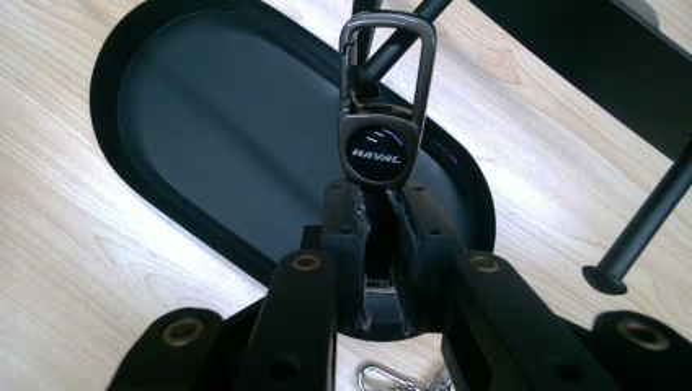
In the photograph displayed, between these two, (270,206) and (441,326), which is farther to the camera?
(270,206)

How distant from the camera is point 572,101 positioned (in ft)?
0.90

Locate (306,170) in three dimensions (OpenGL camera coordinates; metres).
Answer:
(-0.029, 0.018, -0.262)

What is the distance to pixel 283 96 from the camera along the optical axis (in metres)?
0.26

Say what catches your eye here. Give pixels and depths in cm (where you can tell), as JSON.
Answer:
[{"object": "black oval tray", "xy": [203, 123], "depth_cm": 26.0}, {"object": "Haval key fob", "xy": [372, 150]}]

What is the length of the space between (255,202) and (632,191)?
29.1 cm

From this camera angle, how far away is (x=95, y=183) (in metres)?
0.26

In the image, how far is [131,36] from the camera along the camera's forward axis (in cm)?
24.4

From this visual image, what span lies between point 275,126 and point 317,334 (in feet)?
0.74

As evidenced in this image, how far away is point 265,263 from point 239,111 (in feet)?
0.37

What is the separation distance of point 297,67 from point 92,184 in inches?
6.86

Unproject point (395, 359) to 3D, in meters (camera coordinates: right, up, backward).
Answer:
(0.038, -0.123, -0.264)

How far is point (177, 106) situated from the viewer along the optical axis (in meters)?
0.26

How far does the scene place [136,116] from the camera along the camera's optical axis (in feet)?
0.85

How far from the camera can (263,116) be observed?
0.858 ft

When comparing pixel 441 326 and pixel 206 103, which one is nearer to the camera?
pixel 441 326

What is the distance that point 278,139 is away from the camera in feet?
0.86
